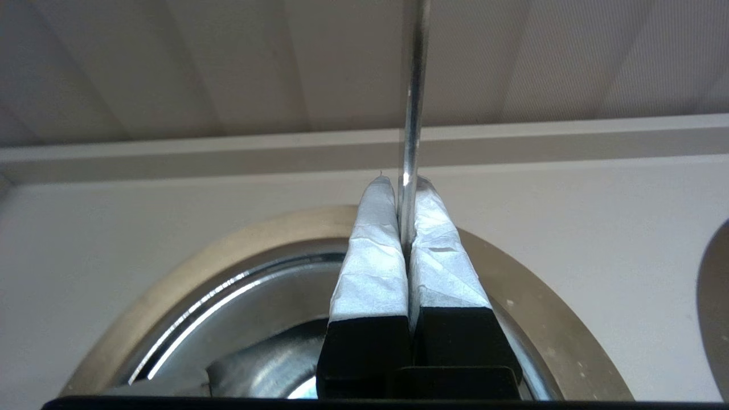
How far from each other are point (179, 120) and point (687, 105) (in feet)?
1.316

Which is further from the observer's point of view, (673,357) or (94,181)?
(94,181)

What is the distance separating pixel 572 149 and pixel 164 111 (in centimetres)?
32.3

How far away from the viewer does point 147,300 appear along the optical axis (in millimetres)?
231

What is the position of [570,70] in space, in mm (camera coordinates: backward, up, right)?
(-262, 100, 146)

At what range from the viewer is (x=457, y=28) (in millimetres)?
240

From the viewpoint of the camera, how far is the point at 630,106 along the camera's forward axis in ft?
0.933

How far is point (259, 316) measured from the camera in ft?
0.736

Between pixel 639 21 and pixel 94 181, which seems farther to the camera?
pixel 94 181

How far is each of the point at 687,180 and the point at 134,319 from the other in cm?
40.0

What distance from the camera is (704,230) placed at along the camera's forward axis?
250mm

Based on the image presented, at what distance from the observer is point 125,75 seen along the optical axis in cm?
26.7

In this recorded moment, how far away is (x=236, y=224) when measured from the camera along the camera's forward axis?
27.9 cm

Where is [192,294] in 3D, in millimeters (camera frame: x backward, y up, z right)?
(-232, -53, -109)

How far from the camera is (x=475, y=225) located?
0.265 metres

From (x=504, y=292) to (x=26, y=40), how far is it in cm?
35.4

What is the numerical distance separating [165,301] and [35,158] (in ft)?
0.626

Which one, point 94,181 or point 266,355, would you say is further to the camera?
point 94,181

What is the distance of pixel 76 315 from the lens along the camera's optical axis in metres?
0.236

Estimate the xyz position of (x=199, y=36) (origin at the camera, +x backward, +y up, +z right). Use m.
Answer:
(-0.244, 0.116, -0.110)

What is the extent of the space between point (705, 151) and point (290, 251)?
0.329 m
